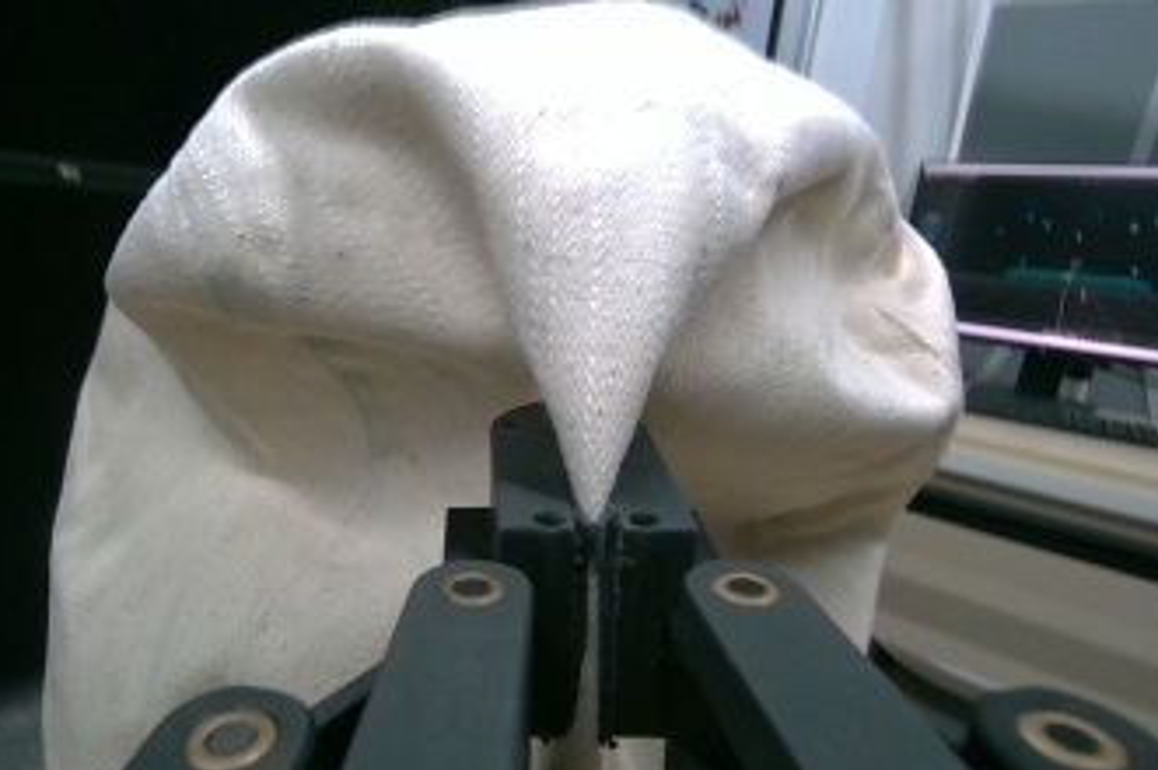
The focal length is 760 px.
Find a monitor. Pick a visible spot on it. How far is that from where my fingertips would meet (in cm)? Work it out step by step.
Where the fingertips would meet: at (555, 463), depth ~ 11.2 cm
Monitor: at (1086, 253), depth ~ 161.2 cm
Forward = object depth - fingertip depth = 161.2 - 11.2 = 150.0 cm
Right of the fingertips ~ 125.4 cm
Down from the fingertips ~ -36.0 cm
Straight-line distance = sqrt(forward**2 + right**2 + down**2) = sqrt(150.0**2 + 125.4**2 + (-36.0)**2) = 198.8 cm
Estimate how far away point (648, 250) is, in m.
0.092
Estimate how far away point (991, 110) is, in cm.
187.6
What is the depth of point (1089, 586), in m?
1.207
